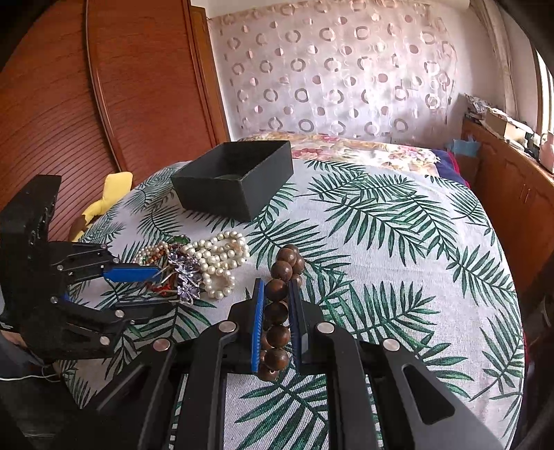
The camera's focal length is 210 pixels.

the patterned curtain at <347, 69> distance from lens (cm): 140.4
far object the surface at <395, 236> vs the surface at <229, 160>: surface at <229, 160>
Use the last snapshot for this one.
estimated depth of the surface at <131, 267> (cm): 16.7
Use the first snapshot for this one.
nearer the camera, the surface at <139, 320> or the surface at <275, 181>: surface at <139, 320>
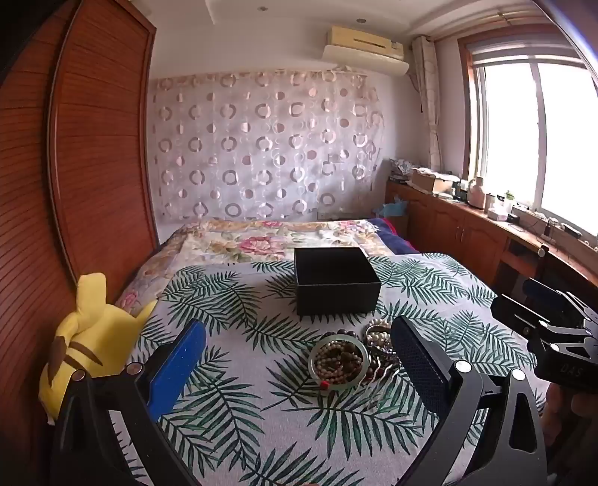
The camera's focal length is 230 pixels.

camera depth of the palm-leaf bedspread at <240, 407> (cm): 20.2
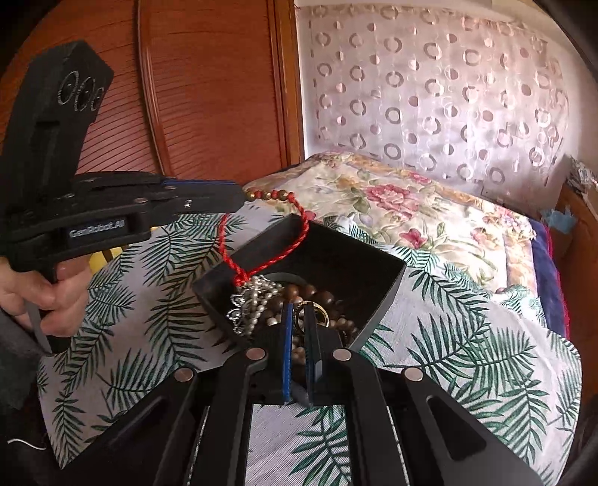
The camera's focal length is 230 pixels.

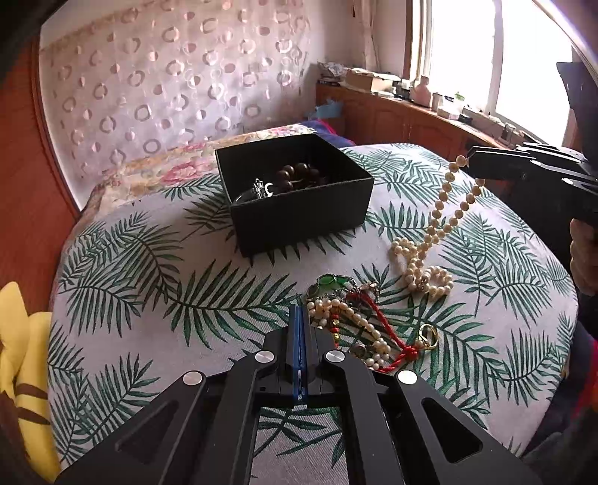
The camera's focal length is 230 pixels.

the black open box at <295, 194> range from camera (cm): 16.9
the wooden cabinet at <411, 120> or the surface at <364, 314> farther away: wooden cabinet at <411, 120>
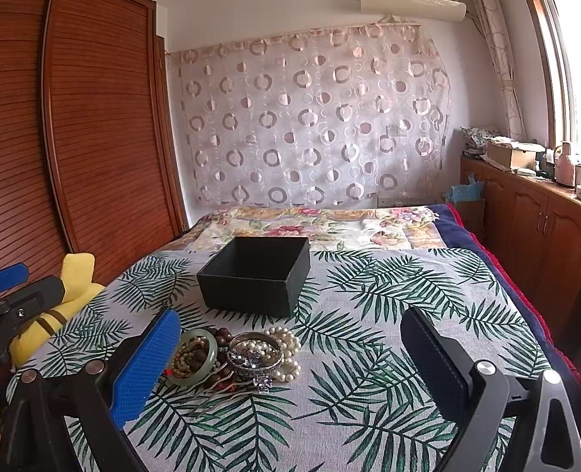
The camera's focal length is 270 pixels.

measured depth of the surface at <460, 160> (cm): 189.2
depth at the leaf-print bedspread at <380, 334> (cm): 28.5
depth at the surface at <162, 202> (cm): 135.7
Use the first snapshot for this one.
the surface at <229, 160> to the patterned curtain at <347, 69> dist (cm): 184.6
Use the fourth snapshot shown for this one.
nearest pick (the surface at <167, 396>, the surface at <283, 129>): surface at <167, 396>
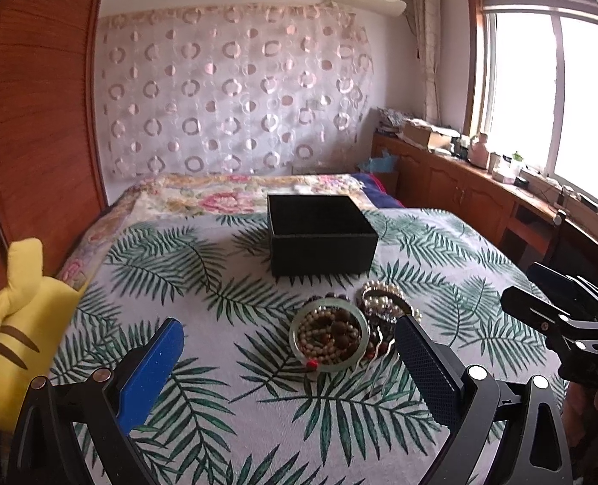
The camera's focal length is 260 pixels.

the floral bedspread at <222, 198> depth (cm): 123.3
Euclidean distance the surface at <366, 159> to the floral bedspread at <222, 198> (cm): 159.4
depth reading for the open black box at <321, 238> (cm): 29.1
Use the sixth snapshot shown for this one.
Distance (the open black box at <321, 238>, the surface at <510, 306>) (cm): 20.5
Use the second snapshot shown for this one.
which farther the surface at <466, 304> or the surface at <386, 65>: surface at <386, 65>
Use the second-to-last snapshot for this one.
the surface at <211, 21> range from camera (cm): 178.3
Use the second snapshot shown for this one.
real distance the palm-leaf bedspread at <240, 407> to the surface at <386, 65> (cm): 263.9
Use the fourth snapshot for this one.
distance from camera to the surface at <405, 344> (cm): 14.4
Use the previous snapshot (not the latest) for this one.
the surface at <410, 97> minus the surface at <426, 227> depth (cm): 57.7
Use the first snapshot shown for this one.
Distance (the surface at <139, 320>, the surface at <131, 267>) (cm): 5.7
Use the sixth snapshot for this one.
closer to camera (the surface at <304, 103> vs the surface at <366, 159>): surface at <304, 103>
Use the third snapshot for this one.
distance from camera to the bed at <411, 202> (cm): 92.2
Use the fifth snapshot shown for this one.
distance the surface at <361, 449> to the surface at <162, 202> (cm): 145.4
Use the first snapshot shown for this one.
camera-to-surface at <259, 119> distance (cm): 204.3
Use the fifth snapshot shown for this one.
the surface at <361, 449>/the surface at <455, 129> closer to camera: surface at <361, 449>
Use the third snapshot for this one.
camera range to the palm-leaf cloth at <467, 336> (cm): 16.5
